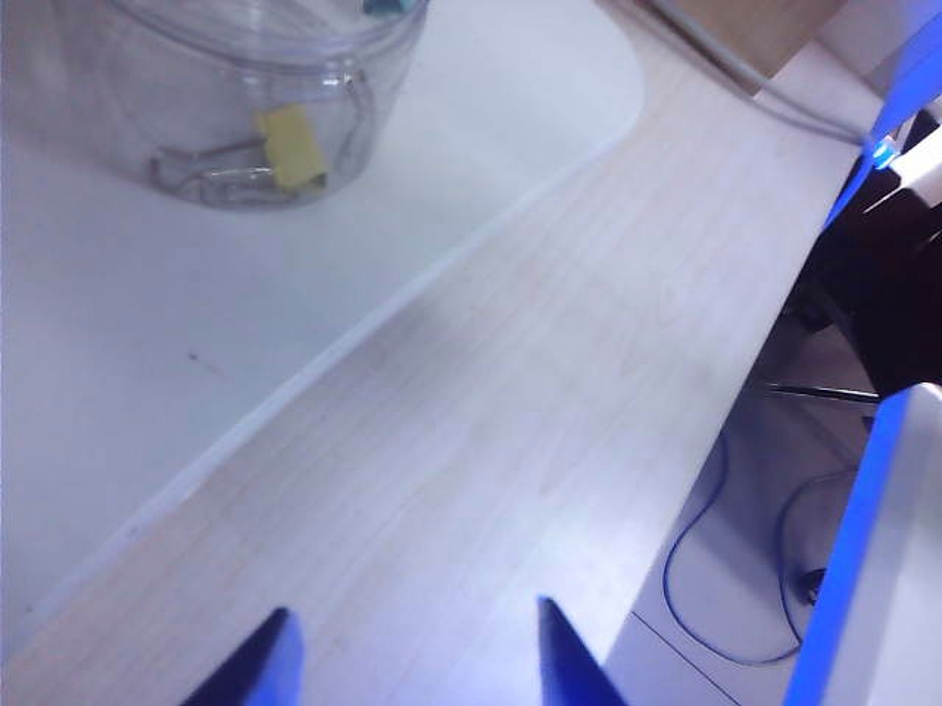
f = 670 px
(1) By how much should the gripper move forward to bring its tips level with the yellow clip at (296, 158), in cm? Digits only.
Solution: 16.1
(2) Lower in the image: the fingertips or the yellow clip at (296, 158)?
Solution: The fingertips
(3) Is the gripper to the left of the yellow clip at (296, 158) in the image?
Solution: Nope
